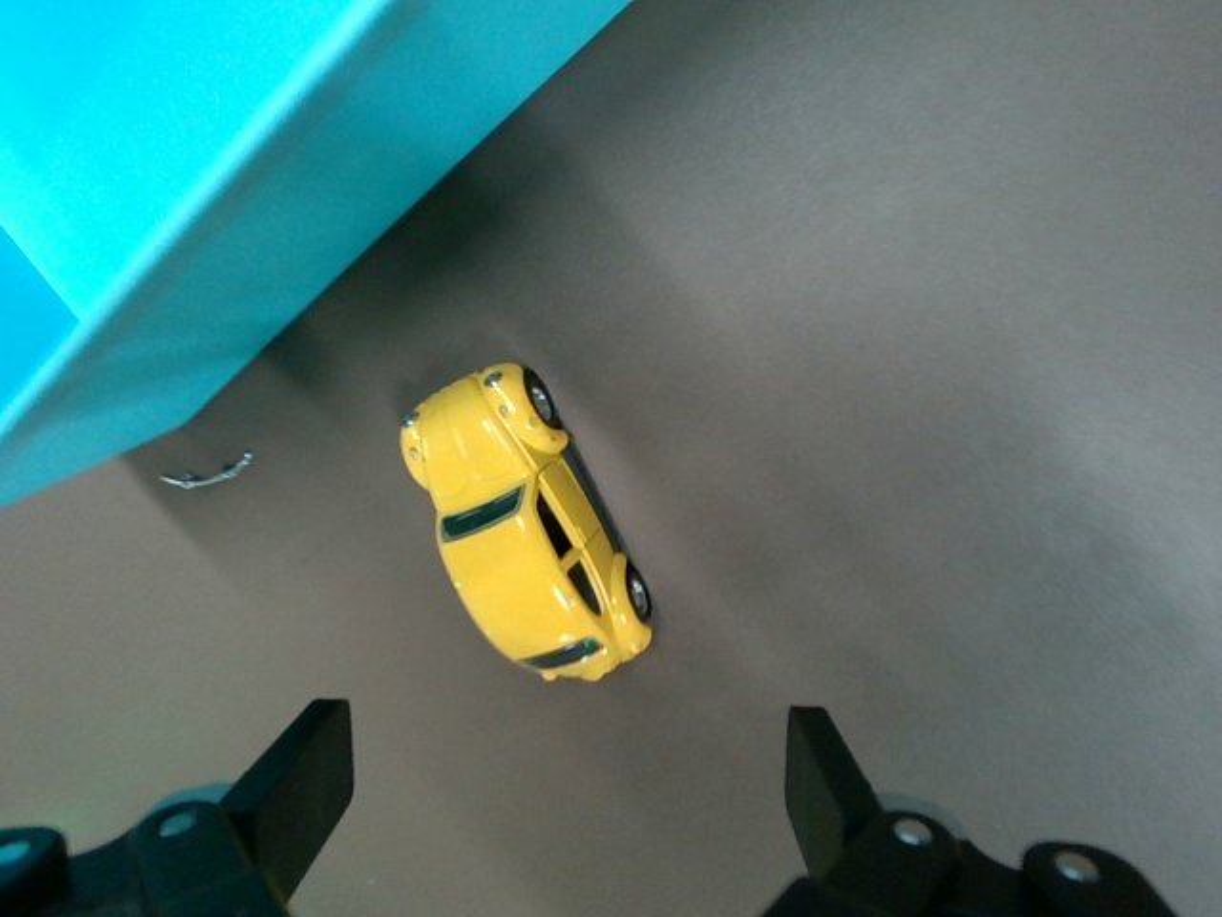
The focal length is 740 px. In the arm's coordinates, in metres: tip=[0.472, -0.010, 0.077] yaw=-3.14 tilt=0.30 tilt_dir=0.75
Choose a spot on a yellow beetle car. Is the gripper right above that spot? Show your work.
Yellow beetle car: pixel (545, 577)
Spot straight below the gripper: (631, 607)
Offset right in the image ≈ -0.022 m
Offset up in the image ≈ 0.016 m
Image right, in the arm's axes = (cos(yaw), sin(yaw)) = (cos(-3.14), sin(-3.14)) = (-1.000, -0.002)
Image up, in the arm's axes = (-sin(yaw), cos(yaw)) = (0.002, -1.000)
Move = offset right · image right + offset up · image up = -0.022 · (-1.000, -0.002) + 0.016 · (0.002, -1.000) = (0.022, -0.016) m
Goal = tip + move = (0.472, -0.010) + (0.022, -0.016) = (0.494, -0.026) m
Length of the move = √(0.022² + (-0.016)²) = 0.027 m
Lined up (within 0.02 m)? 0.027 ≥ 0.02, so no
